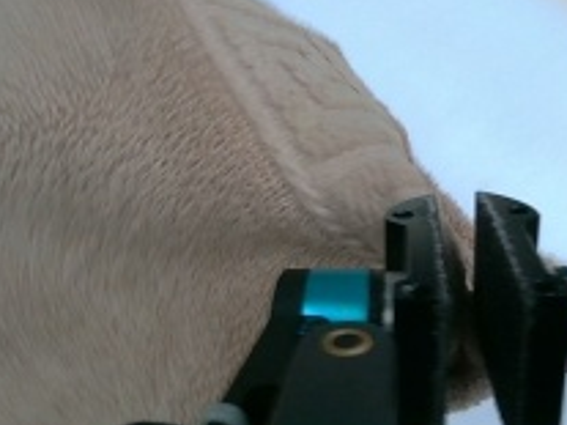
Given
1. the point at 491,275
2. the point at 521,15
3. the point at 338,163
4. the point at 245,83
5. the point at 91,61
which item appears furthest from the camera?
the point at 521,15

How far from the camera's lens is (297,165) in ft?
0.508

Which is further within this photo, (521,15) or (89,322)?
(521,15)

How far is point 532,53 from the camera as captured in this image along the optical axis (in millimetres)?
279

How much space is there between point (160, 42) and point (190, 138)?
36 millimetres

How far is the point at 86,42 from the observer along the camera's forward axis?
20.6cm

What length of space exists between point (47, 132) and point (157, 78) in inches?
1.48

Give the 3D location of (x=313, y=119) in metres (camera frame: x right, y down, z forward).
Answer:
(0.009, -0.025, 0.162)

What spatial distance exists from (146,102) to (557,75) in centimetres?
19.5

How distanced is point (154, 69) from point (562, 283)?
146mm

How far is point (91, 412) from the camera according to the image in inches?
7.10

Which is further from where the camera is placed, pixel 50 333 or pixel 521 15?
pixel 521 15

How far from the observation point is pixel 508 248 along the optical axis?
0.086m

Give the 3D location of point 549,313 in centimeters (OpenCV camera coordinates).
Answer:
(3.5, 1.4, 7.4)

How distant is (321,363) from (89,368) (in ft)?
0.435

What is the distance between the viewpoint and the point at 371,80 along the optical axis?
0.924ft

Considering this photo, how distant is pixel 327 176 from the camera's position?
0.482ft

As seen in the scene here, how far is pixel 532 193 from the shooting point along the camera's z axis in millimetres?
243

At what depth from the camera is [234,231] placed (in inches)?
6.55

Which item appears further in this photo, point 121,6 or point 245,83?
point 121,6

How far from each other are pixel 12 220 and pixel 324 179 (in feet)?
0.341

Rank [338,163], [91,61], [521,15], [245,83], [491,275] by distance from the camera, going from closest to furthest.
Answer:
[491,275]
[338,163]
[245,83]
[91,61]
[521,15]

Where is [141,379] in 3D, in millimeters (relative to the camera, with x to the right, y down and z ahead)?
(-38, 47, 175)
